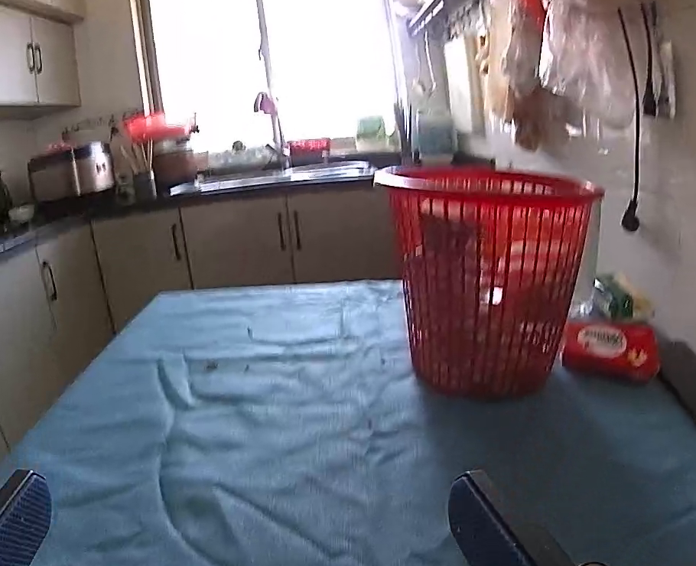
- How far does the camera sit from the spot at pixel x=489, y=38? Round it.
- It's roughly 1.2m from the lens.
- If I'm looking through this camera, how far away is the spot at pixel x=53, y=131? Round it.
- 1.9m from the camera.
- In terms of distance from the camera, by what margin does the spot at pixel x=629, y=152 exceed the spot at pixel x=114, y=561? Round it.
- The spot at pixel x=629, y=152 sits 0.5m further back.
